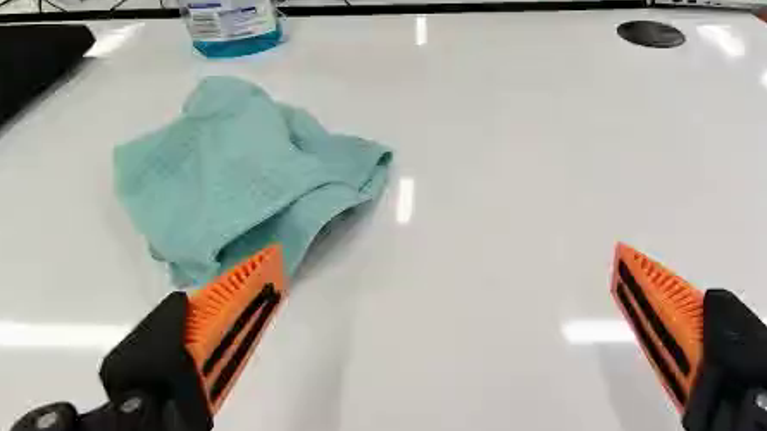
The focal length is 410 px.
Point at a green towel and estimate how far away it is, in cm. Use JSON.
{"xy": [245, 173], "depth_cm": 27.7}
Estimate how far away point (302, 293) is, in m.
0.26
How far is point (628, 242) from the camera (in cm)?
29.9
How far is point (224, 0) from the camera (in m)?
0.47
